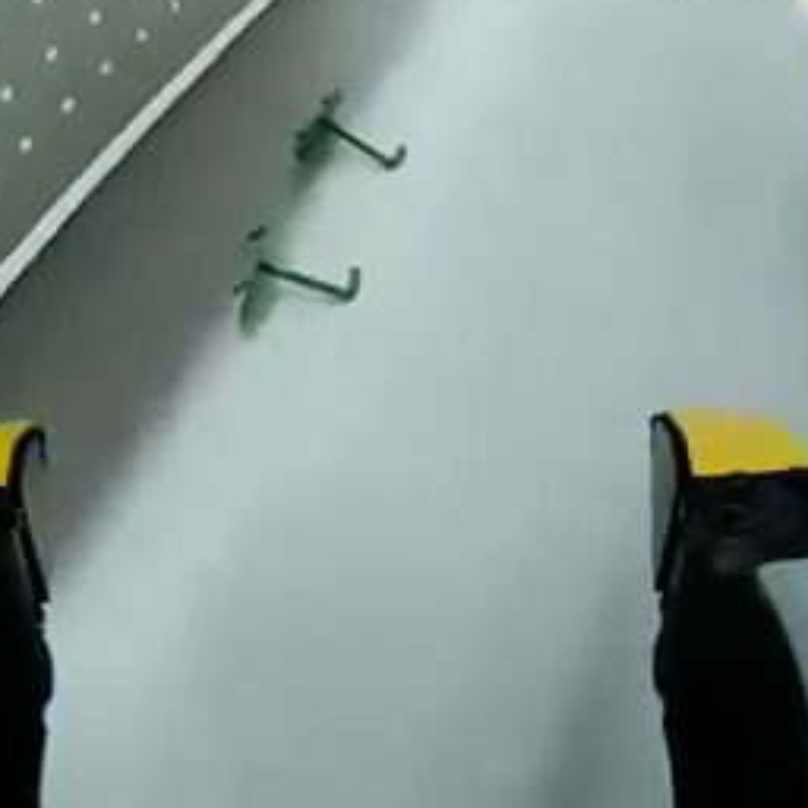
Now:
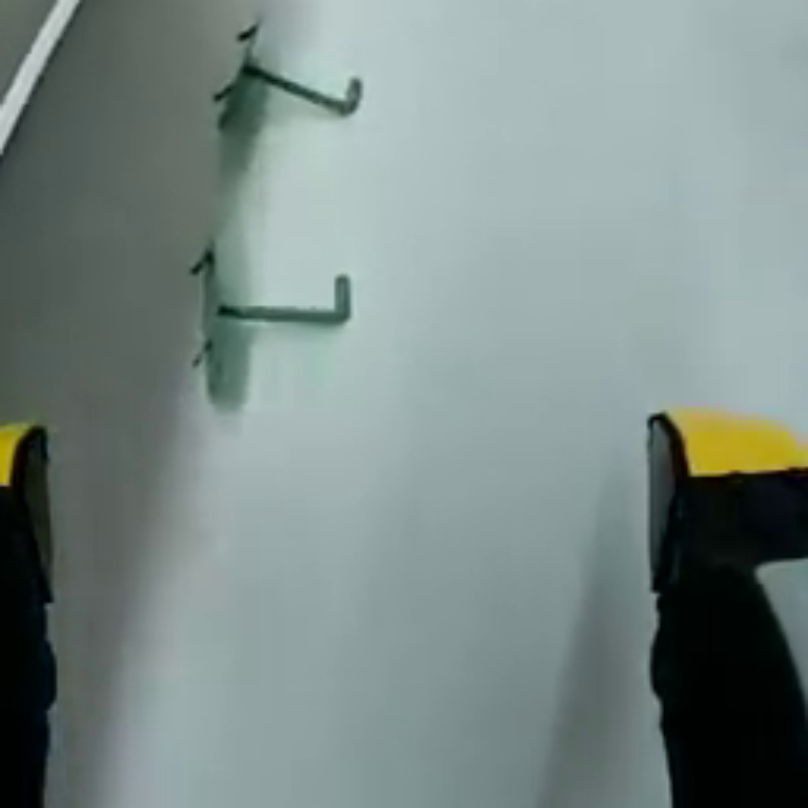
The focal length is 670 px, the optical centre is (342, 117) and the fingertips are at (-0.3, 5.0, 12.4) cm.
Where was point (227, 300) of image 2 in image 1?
[267, 261]
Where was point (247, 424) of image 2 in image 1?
[261, 347]
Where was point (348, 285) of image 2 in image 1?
[359, 274]
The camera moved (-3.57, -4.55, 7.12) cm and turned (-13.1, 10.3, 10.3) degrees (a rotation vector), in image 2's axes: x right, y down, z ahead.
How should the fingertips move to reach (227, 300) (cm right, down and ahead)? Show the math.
Match in image 1: (267, 261)
Lens distortion: small
Corrected for the turn = (267, 261) rotated by (13.1, -10.3, -10.3) degrees = (159, 130)
Parallax in y = 130 - 300 = -170 px
Pixels from centre = 130 - 117 = 13 px
Depth = (focal length * move down - pixels from centre * move ahead) / parallax = (670 * (-4.55) - 13 * 7.12) / (-170) = (-3048.5 - 92.56) / (-170) = -3141.06 / (-170) = 18.5 cm
Right of the camera ≈ -3.3 cm
Down from the camera ≈ 5.2 cm
Offset = (right, down, depth) - fingertips = (-3.3, 5.2, 18.5) - (-0.3, 5.0, 12.4) = (-3.0, 0.2, 6.1) cm
Between the fingers? no
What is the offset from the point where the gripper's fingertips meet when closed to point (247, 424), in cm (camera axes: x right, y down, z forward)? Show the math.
Match in image 1: (261, 347)
Lens distortion: large, but it has little effect on this depth
Corrected for the turn = (261, 347) rotated by (13.1, -10.3, -10.3) degrees = (171, 212)
Parallax in y = 212 - 424 = -212 px
Pixels from centre = 212 - 117 = 95 px
Depth = (focal length * move down - pixels from centre * move ahead) / parallax = (670 * (-4.55) - 95 * 7.12) / (-212) = (-3048.5 - 676.4) / (-212) = -3724.9 / (-212) = 17.6 cm
Right of the camera ≈ -2.7 cm
Down from the camera ≈ 8.8 cm
Offset = (right, down, depth) - fingertips = (-2.7, 8.8, 17.6) - (-0.3, 5.0, 12.4) = (-2.4, 3.8, 5.2) cm
Between the fingers? no
